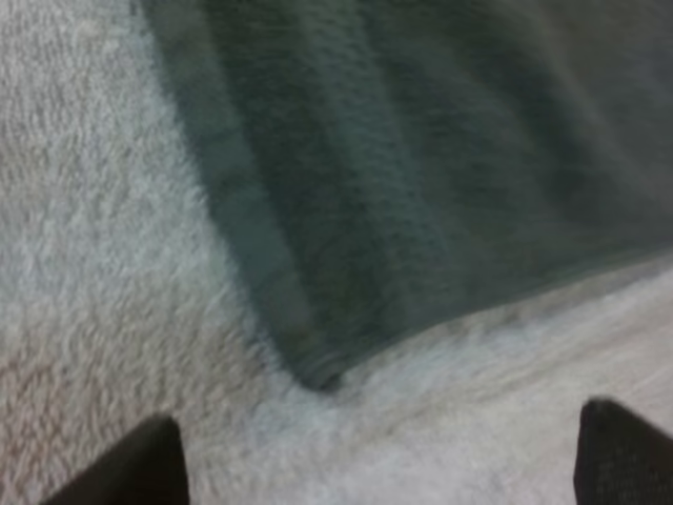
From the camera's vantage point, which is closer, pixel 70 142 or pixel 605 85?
pixel 70 142

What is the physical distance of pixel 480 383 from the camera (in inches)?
8.85

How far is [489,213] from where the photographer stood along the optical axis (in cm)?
22.7

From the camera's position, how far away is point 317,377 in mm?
197

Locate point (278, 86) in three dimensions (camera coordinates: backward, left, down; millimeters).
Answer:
(-191, 21, -53)

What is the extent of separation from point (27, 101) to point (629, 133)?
0.216m

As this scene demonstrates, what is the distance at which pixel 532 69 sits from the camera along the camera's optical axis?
0.772 feet

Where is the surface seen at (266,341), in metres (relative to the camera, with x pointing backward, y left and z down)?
(-0.189, 0.025, 0.023)

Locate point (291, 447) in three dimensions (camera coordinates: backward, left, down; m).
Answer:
(-0.192, 0.017, 0.055)

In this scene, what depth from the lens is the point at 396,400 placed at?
20.9 cm

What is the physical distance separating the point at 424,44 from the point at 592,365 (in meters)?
0.137

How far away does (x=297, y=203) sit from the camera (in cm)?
19.3

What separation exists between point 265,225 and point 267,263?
11mm

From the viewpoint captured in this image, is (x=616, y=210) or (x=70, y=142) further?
(x=616, y=210)

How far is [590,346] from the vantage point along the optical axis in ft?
0.818

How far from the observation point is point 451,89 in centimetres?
21.9

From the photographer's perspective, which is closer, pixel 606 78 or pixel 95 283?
pixel 95 283

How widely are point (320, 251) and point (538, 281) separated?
89 mm

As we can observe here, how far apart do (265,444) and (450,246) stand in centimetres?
8.9

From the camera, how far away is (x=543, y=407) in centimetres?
23.8
